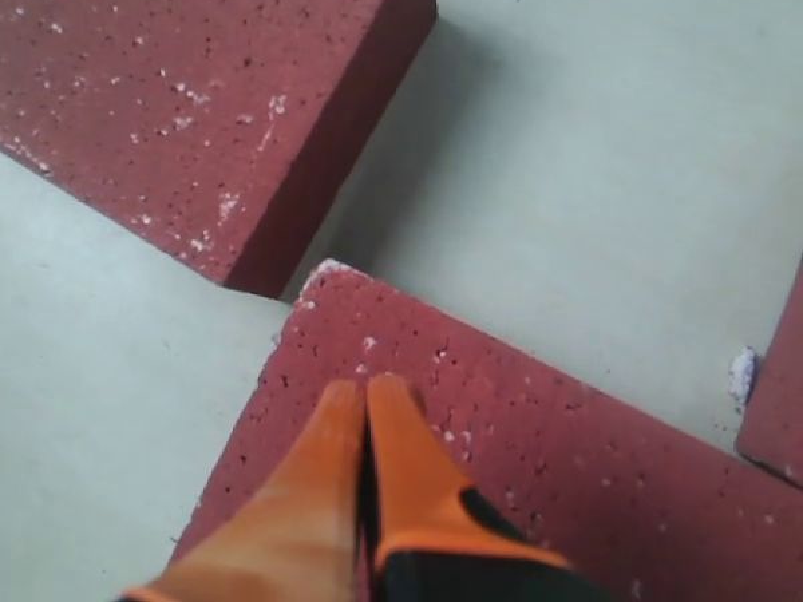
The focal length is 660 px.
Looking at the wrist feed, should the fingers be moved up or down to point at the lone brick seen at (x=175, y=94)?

Up

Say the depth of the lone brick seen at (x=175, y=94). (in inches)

Roughly 7.8 in

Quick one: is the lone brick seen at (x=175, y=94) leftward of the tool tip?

Yes

